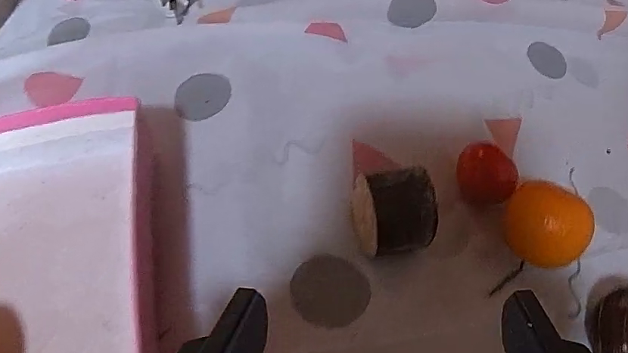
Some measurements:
> The pink-rimmed tray at (7, 221) stays where it is. Does the small red fruit at (486, 172) need to be moved left or right to reach it?
left
> Hey, can you tell me if the small red fruit at (486, 172) is narrower than 0.6 inches? True or false?
false
